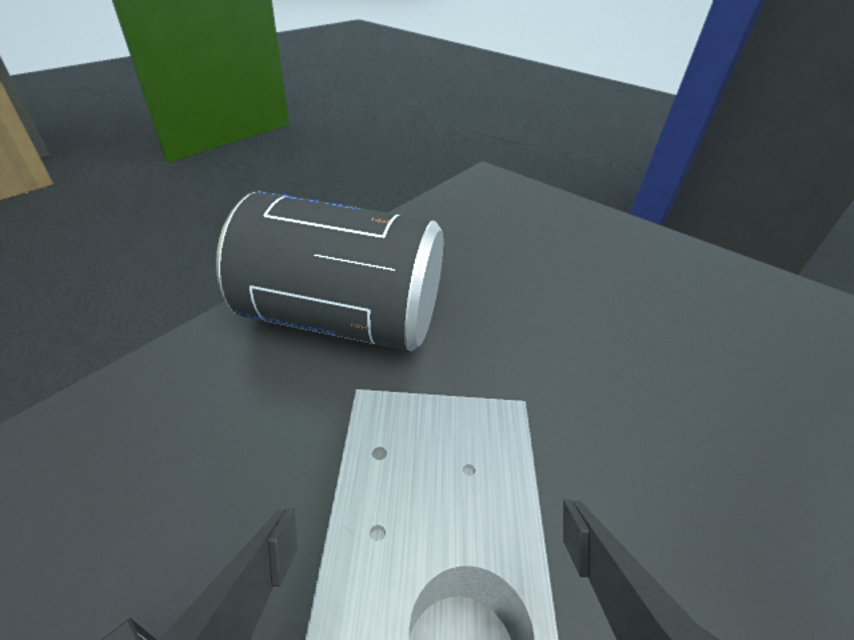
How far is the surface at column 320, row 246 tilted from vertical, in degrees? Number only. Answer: 56
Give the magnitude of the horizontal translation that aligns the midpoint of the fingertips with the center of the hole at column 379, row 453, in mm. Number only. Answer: 46
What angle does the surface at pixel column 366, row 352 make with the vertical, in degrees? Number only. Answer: 90
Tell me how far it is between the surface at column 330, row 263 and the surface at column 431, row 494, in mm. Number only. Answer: 120
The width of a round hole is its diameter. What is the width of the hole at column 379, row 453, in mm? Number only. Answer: 6
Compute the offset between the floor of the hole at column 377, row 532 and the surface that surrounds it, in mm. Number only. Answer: 4
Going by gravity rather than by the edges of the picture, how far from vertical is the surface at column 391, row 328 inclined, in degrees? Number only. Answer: 2
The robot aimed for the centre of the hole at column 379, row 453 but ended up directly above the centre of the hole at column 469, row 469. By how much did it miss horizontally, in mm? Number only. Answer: 36
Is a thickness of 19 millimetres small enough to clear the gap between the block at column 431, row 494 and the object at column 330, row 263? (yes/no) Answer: yes
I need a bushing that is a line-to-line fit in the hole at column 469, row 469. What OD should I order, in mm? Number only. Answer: 5
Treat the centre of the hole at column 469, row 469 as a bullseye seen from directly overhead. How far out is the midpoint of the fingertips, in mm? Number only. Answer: 40
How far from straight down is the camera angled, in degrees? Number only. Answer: 48
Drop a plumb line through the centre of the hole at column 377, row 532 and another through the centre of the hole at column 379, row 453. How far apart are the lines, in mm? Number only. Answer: 31
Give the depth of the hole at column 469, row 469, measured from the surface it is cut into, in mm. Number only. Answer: 3
